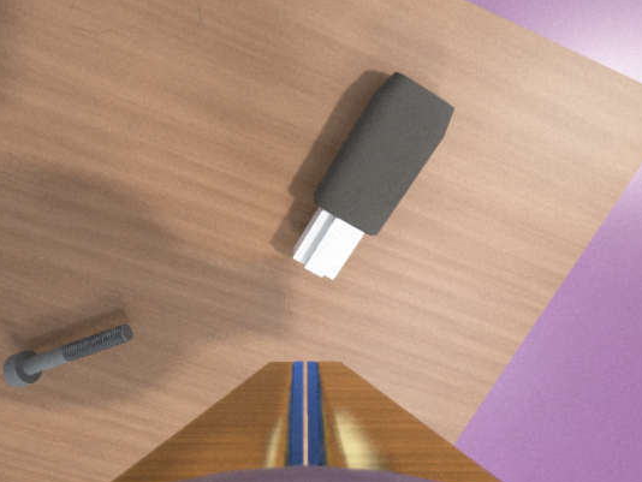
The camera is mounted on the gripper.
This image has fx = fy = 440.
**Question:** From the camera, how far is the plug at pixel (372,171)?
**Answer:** 10 cm

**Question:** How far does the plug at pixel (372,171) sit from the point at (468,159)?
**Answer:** 3 cm

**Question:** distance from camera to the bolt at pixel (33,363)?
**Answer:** 12 cm

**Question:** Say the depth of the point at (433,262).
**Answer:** 12 cm

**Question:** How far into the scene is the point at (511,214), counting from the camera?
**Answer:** 12 cm

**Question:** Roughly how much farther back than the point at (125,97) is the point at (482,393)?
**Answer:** 3 cm

